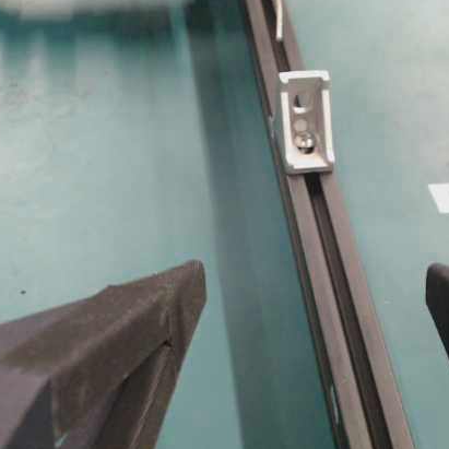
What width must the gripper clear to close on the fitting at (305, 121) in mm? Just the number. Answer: 19
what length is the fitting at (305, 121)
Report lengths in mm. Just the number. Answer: 38
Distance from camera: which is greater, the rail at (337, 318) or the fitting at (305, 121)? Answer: fitting
